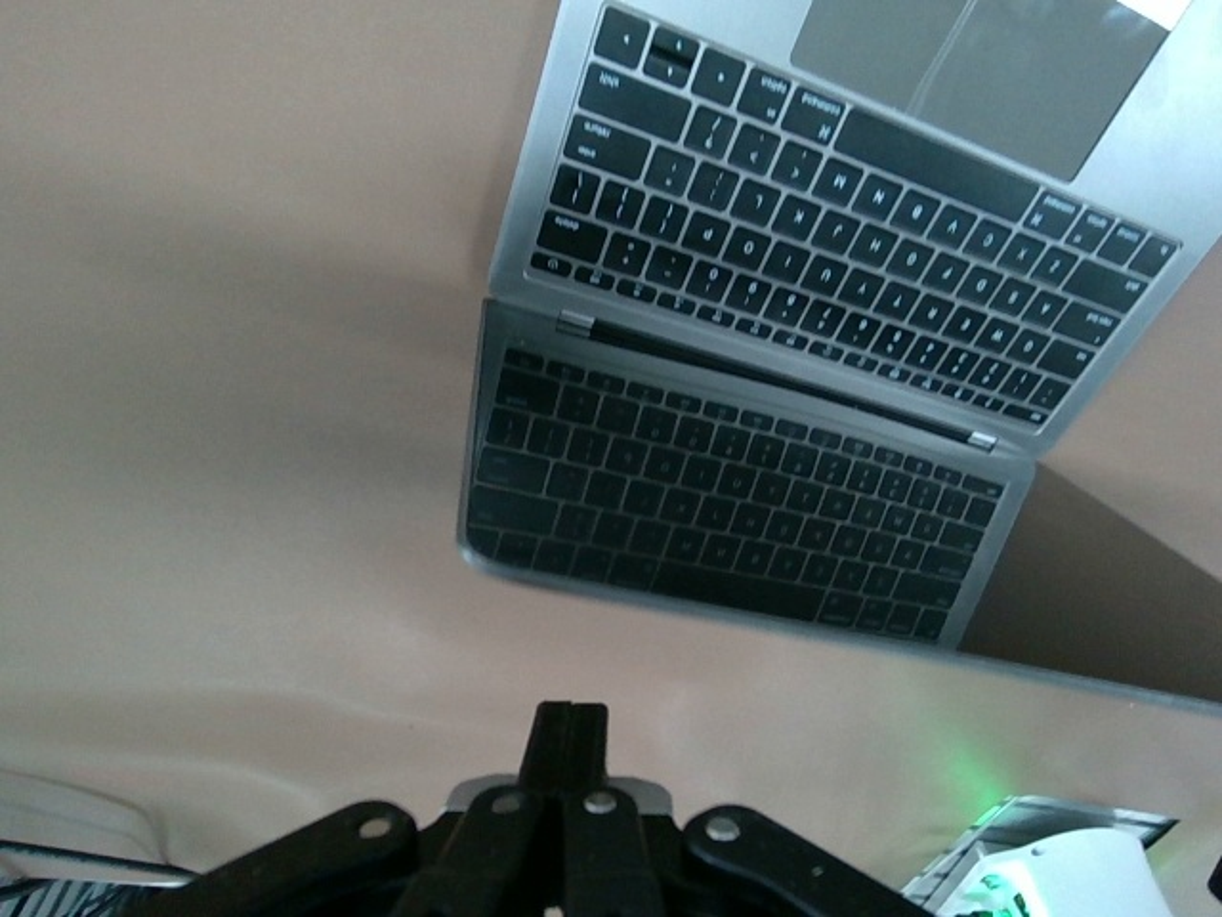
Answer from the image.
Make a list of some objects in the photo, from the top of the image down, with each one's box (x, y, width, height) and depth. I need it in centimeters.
silver laptop: [458, 0, 764, 650], 33.0 cm
white electronic device: [936, 827, 236, 90], 61.7 cm

